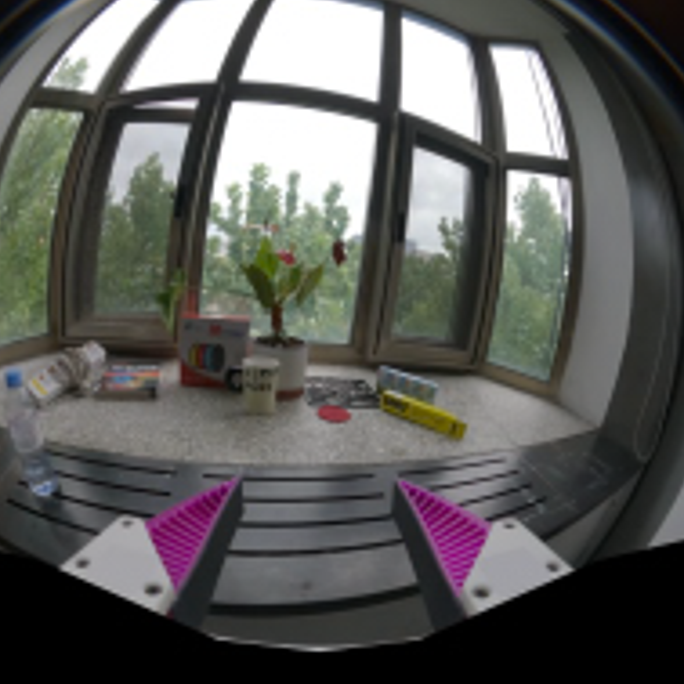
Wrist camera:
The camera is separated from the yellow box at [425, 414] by 0.83m.
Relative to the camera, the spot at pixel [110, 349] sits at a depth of 1.01m.
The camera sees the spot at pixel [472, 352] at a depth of 1.42m.
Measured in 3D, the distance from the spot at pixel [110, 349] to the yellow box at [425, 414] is 1.17m.
